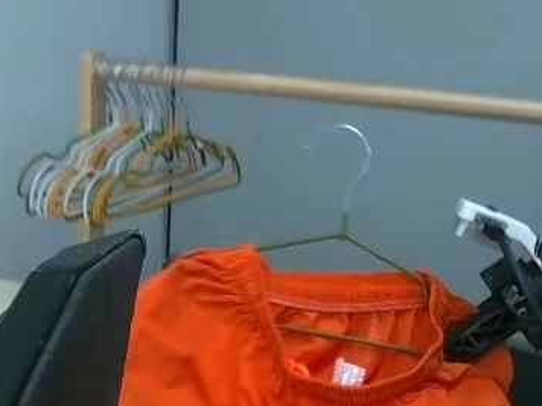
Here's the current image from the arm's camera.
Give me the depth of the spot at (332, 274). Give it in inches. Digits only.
19.7
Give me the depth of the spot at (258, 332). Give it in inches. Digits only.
18.6
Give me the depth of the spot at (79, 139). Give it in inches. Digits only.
28.8
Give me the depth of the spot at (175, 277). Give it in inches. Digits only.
18.8
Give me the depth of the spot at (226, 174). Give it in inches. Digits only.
35.5
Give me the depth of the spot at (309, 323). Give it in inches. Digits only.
19.1
